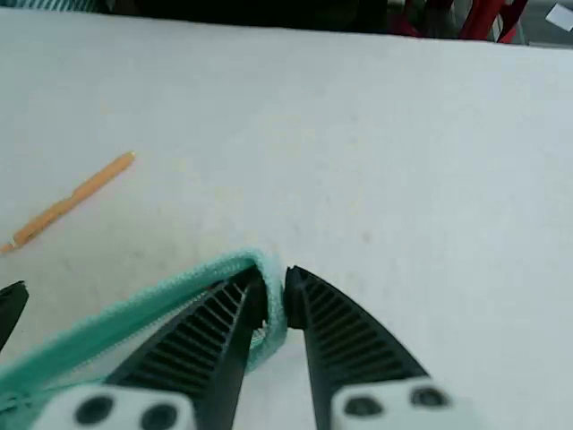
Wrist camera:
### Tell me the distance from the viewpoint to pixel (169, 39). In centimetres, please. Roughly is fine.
42

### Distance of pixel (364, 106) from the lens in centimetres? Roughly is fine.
40

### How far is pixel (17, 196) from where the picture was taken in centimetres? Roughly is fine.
37

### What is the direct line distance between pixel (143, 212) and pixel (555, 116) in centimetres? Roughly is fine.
41

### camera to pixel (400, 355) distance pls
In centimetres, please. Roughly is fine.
9

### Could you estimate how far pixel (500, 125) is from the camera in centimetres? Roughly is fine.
40

